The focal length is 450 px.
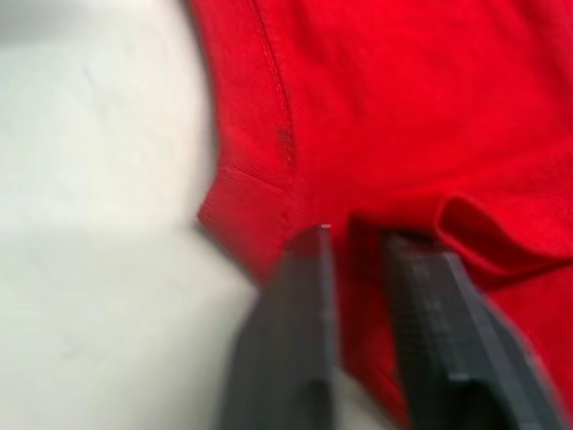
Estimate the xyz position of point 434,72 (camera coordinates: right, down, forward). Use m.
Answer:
(0.043, -0.041, 0.128)

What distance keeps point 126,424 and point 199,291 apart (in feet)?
0.090

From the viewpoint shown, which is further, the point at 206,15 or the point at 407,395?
the point at 206,15

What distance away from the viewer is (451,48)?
0.443ft

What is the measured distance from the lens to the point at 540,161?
11.9 centimetres

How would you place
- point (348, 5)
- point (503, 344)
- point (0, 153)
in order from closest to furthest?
point (503, 344)
point (0, 153)
point (348, 5)

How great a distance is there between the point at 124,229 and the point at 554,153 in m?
0.114

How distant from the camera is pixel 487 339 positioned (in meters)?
0.063

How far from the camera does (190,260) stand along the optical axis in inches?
3.78

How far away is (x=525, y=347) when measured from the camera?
0.211 ft

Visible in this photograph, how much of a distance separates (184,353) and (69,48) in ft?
0.244

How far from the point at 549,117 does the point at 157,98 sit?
11.4cm

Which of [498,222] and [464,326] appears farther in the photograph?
[498,222]

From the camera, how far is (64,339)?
8.5 cm

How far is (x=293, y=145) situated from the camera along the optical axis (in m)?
0.106

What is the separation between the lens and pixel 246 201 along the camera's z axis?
0.318ft

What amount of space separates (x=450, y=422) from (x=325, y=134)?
7.0 cm

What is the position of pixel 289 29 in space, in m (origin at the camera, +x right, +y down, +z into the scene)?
(0.001, -0.049, 0.118)

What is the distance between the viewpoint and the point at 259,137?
0.104 m

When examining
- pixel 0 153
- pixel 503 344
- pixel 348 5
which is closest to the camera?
pixel 503 344

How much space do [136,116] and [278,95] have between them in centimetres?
3.4

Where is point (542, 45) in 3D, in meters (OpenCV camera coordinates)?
(0.086, -0.057, 0.145)
